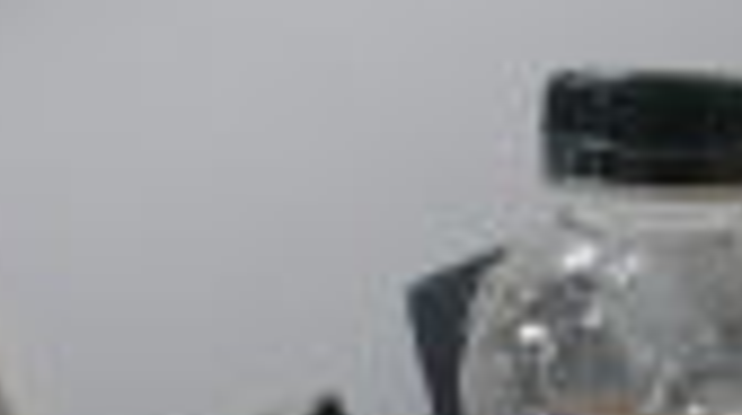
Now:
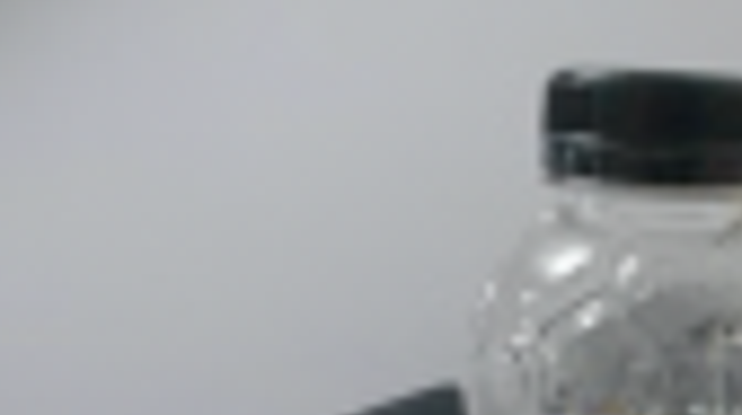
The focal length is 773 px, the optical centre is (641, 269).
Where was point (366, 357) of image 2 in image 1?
[459, 210]
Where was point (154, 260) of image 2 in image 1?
[225, 120]
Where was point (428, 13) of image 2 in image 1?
out of view
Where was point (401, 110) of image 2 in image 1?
out of view
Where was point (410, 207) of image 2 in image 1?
[512, 53]
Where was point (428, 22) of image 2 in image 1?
out of view
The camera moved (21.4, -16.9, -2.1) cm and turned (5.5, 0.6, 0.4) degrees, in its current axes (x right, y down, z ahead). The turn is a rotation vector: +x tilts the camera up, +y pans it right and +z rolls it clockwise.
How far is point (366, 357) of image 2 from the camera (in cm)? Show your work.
Same point in image 1: (459, 210)
Lens distortion: too large to triangulate
Depth by eye ~ 168.9 cm
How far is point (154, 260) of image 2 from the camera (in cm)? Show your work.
Same point in image 1: (225, 120)
Lens distortion: too large to triangulate
Depth by eye ~ 166.1 cm
